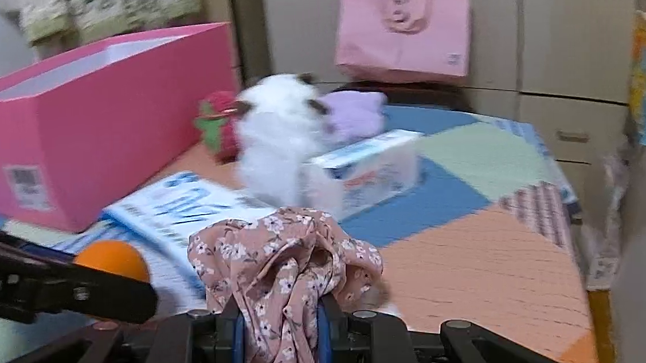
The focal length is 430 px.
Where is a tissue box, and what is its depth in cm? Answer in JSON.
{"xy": [349, 180], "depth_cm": 26.3}
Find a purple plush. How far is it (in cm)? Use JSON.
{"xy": [355, 113], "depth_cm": 36.7}
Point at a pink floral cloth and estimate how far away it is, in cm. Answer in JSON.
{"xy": [279, 263], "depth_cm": 12.7}
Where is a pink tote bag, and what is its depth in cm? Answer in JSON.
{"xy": [403, 27], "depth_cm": 92.4}
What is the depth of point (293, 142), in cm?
27.9
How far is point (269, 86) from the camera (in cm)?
34.6
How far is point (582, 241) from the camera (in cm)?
103.8
